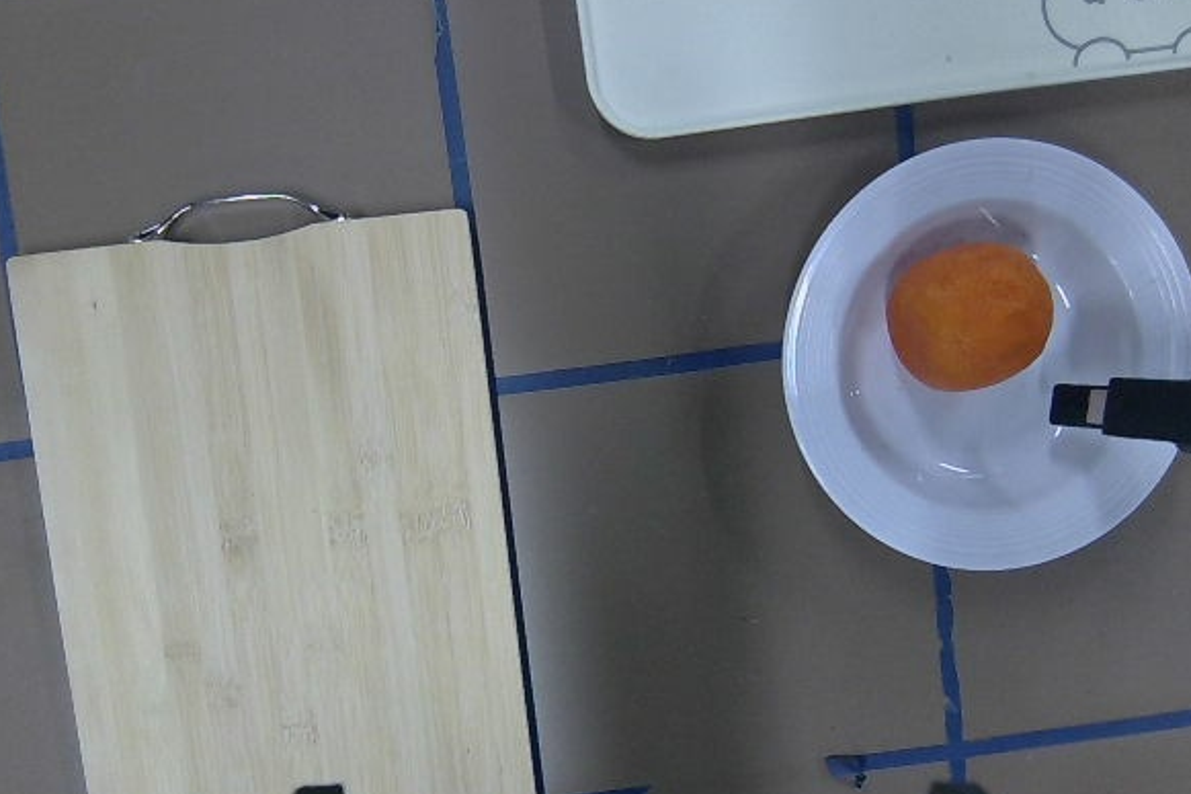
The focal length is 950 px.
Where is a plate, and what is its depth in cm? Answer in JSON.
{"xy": [962, 479], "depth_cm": 51.6}
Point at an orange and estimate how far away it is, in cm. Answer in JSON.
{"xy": [970, 310], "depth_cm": 45.4}
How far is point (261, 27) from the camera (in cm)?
49.6
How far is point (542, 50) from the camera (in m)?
0.501
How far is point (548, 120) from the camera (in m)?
0.505
